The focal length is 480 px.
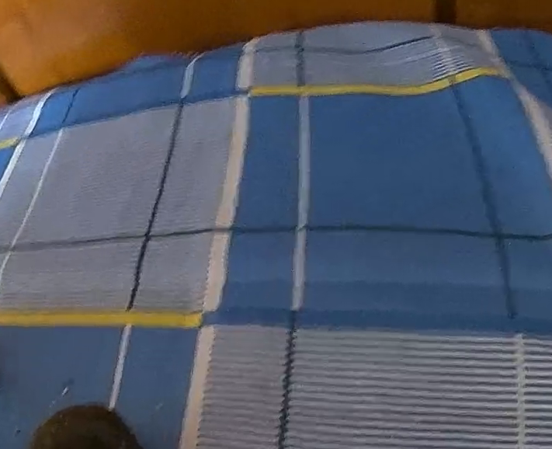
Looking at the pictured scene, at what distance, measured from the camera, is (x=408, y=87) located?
27.6 centimetres

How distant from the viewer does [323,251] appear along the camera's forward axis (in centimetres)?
21.4

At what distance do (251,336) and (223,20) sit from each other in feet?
0.862

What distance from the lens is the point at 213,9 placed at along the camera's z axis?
343mm

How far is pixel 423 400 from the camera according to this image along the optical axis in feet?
0.545

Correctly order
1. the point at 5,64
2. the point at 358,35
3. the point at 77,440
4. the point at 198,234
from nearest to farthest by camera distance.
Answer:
the point at 77,440 < the point at 198,234 < the point at 358,35 < the point at 5,64

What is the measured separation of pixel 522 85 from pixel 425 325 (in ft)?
0.612

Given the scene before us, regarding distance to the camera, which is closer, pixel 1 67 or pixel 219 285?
pixel 219 285

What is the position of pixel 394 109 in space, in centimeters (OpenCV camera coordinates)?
(6.9, -6.8, 26.6)

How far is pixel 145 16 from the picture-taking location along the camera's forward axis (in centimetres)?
34.6

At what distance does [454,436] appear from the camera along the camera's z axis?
0.510ft

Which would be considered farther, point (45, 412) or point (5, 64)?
point (5, 64)

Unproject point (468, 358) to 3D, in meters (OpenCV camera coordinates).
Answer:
(0.078, 0.047, 0.173)

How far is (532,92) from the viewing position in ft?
0.869

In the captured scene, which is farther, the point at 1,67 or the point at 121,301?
the point at 1,67

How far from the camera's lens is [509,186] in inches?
8.61

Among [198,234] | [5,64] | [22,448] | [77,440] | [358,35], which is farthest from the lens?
[5,64]

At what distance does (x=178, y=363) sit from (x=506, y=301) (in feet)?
0.470

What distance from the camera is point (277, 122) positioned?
274 millimetres

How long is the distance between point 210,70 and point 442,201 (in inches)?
7.09

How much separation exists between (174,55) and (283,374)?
279 millimetres

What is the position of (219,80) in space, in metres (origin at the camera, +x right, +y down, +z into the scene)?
(-0.034, -0.097, 0.308)

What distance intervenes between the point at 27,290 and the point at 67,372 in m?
0.062
